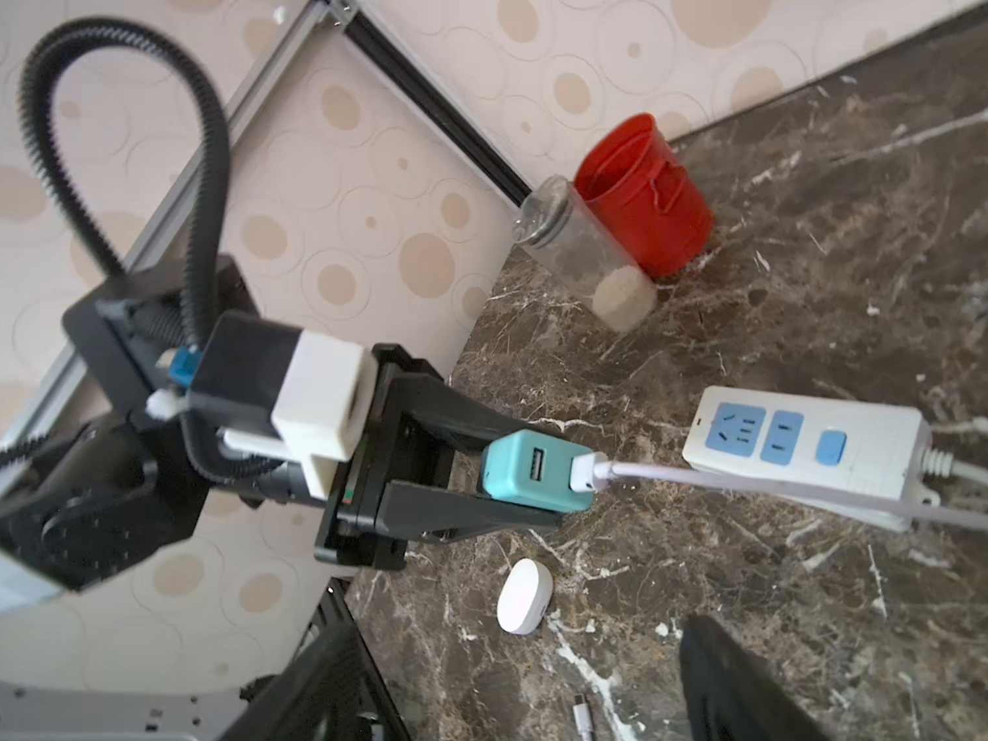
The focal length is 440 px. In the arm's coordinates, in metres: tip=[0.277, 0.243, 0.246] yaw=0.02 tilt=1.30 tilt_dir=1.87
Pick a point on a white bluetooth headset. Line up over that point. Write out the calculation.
White bluetooth headset: at (524, 597)
Where the gripper would land: (857, 739)
Gap right in the image ~ -0.207 m
Gap up in the image ~ 0.103 m
Image right, in the arm's axes = (cos(yaw), sin(yaw)) = (cos(0.02), sin(0.02)) = (1.000, 0.020)
Image up, in the arm's axes = (-sin(yaw), cos(yaw)) = (-0.020, 1.000)
Move = gap right * image right + gap up * image up = -0.207 * (1.000, 0.020) + 0.103 * (-0.020, 1.000) = (-0.209, 0.099) m
New position = tip + move = (0.277, 0.243) + (-0.209, 0.099) = (0.068, 0.342) m
Length of the move = sqrt((-0.209)**2 + 0.099**2) = 0.231 m
Lined up to begin with (within 0.02 m)? 0.231 >= 0.02, so no
